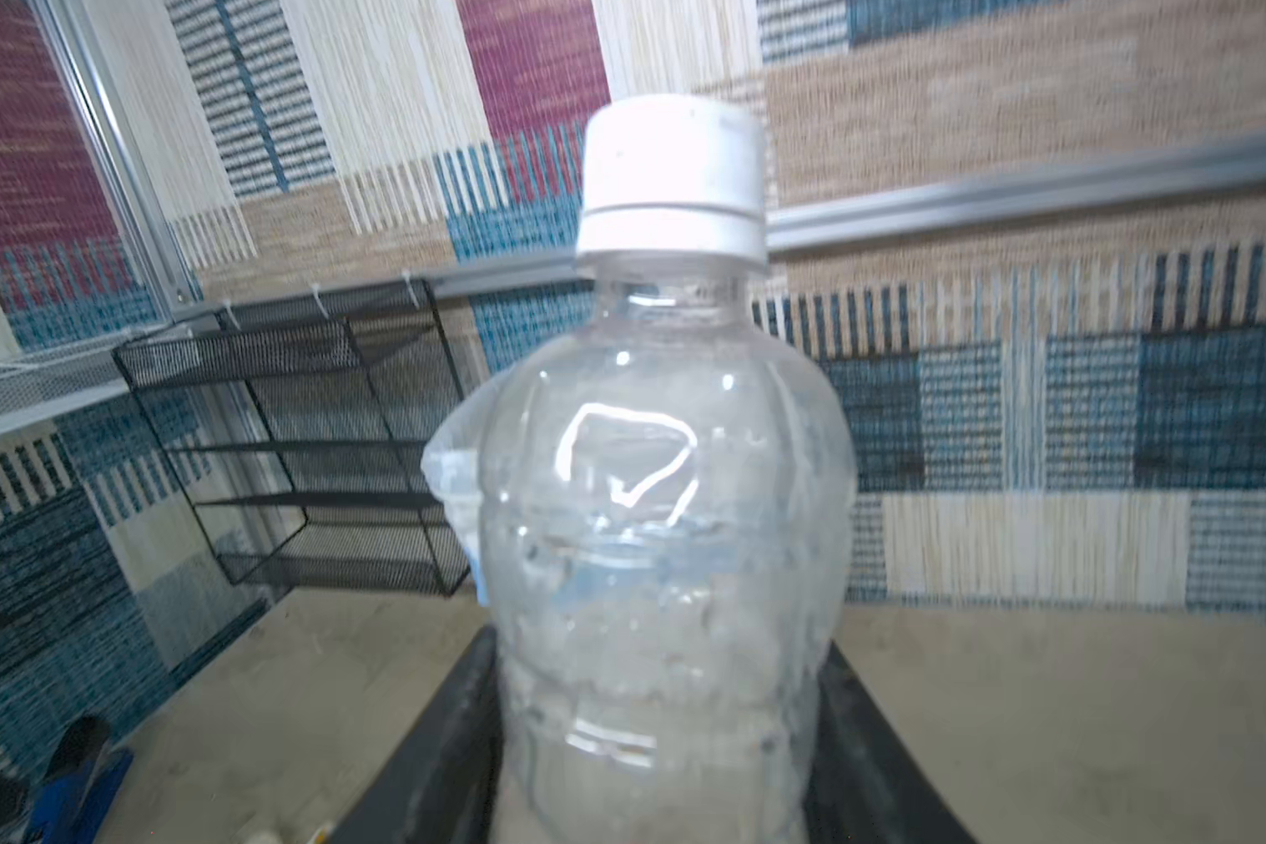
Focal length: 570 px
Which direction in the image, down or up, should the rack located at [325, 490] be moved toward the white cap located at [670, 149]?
up
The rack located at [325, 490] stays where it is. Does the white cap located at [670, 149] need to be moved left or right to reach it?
left
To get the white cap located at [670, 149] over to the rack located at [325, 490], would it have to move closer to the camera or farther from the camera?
farther
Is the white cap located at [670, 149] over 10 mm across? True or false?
true
